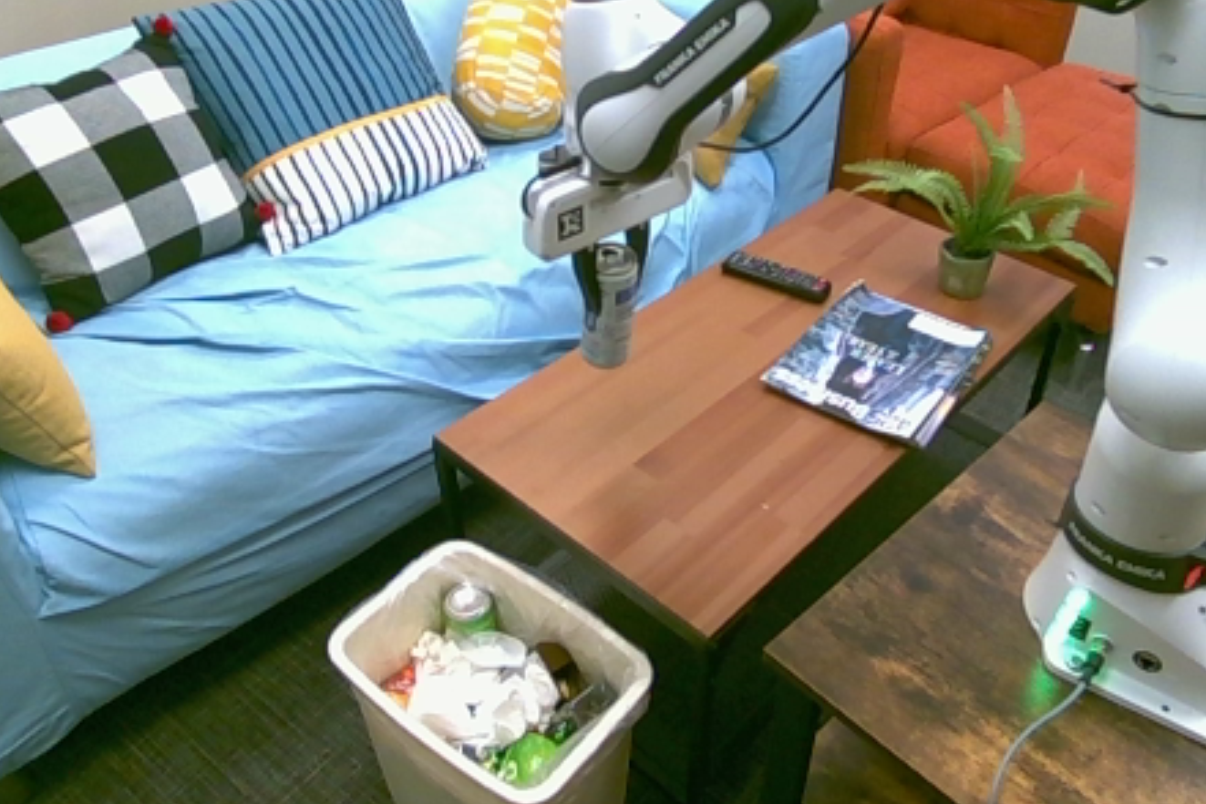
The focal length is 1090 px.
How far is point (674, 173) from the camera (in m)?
1.150
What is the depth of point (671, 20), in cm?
98.7
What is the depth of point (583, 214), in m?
1.091
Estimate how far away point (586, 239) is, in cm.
110.9
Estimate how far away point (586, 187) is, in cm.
107.5
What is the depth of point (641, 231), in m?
1.165
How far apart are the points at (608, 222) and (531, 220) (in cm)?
8.5
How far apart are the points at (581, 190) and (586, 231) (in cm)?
4.9
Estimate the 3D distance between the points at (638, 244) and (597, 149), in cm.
25.6
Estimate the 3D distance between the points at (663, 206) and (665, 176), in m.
0.034
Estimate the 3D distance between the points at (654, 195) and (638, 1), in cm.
22.6
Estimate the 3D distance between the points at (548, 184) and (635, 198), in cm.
10.7
